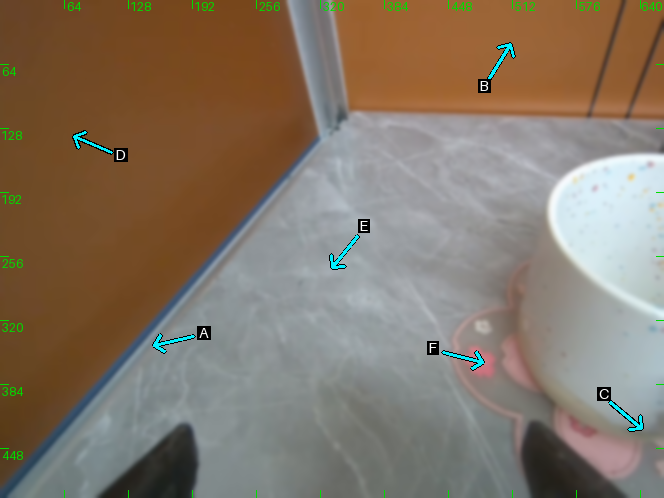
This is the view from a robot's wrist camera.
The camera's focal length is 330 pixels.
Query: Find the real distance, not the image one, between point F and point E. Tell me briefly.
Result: About 13.0 cm.
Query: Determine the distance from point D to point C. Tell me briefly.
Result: ~36.2 cm
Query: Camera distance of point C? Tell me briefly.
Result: About 12.5 cm.
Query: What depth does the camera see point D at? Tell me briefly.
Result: 25.5 cm from the camera.
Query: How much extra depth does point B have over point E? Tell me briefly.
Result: by 9.9 cm
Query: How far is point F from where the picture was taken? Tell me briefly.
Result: The depth is 18.9 cm.
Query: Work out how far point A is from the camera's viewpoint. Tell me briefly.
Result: It's roughly 25.7 cm from the lens.
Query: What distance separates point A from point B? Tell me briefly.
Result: Somewhere around 45.4 cm.
